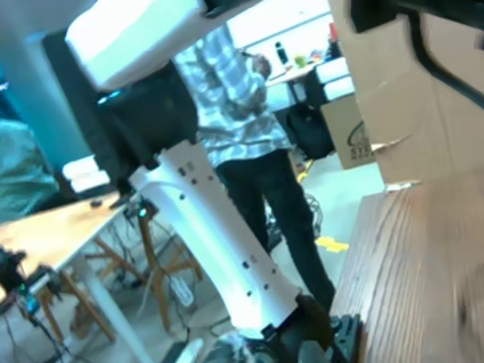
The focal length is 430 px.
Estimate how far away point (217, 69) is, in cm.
135.4
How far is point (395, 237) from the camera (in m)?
0.784
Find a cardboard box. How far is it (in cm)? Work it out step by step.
Pixel: (342, 116)
Opposite edges: (337, 100), (359, 165)
Span in pixels = sqrt((359 - 337)^2 + (165 - 100)^2) = 69 px
True span ≈ 54.6 cm
Depth = focal length * true span / span in pixels = 430 * 54.6 / 69 = 340.3 cm
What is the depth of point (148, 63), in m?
0.305
